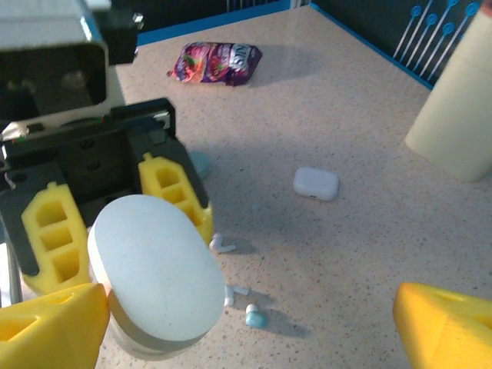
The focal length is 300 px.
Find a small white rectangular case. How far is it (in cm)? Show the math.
Location: (315, 183)
Endpoints: (293, 178), (338, 189)
Span in the image = √((338 - 293)² + (189 - 178)²) = 46 px
Actual span ≈ 6.1 cm
Depth = focal length · actual span / span in the image = 300 · 6.1 / 46 = 39.8 cm
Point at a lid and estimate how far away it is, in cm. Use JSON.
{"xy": [154, 269], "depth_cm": 9.9}
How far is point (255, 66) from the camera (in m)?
0.581
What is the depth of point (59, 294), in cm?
8.3
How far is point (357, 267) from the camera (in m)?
0.355
